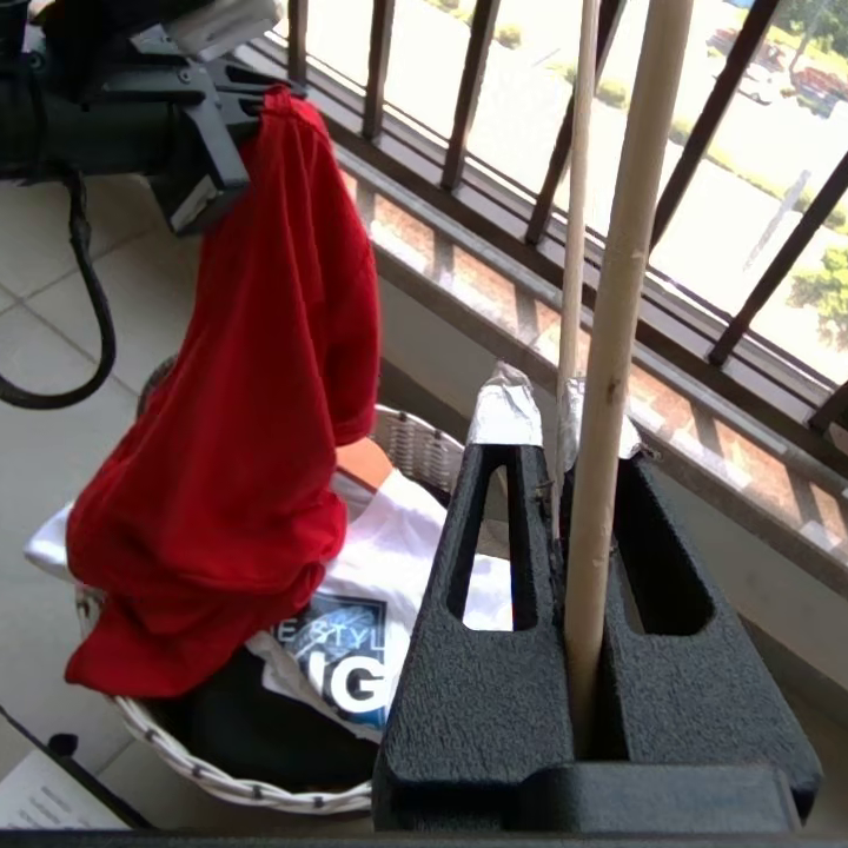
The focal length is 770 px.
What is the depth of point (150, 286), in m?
1.182
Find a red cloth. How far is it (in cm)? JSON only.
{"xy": [204, 534], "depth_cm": 53.7}
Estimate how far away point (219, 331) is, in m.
0.451
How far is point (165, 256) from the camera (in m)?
1.224
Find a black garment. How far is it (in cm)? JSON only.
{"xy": [246, 728], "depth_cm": 56.5}
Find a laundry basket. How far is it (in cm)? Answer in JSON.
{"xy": [424, 451], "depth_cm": 73.4}
